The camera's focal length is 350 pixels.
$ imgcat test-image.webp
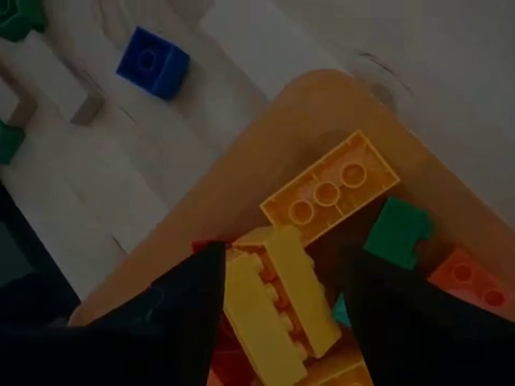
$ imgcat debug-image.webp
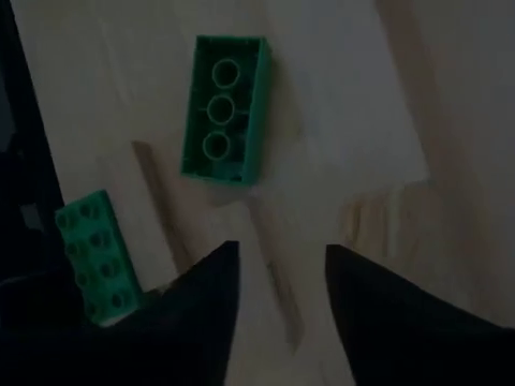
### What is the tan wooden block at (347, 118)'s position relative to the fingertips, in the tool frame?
Right: 3.3cm / up: 3.2cm / forward: 6.8cm.

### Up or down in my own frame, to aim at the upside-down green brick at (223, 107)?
Up.

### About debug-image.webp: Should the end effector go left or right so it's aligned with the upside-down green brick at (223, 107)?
Left.

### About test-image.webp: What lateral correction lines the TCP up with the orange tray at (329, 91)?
Right: 3.3cm.

